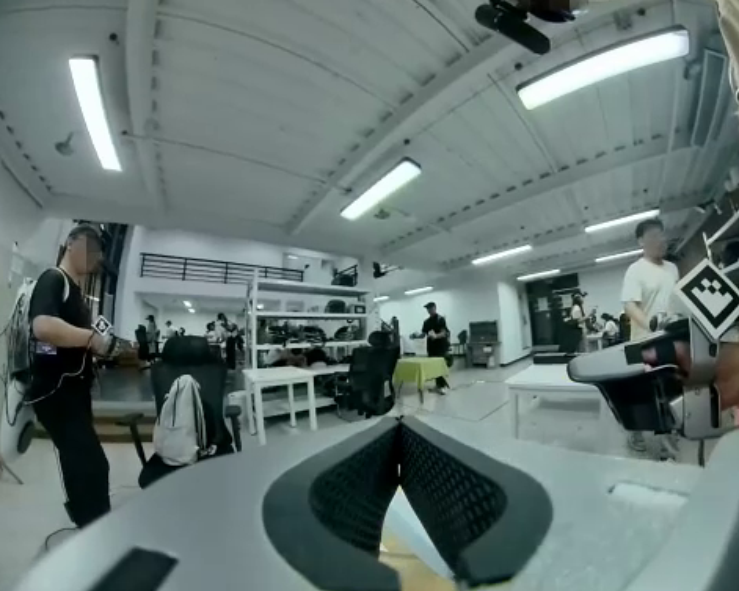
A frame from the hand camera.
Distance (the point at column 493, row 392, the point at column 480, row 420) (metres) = 1.27
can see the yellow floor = no
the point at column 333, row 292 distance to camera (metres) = 3.90
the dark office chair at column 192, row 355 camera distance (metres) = 1.39
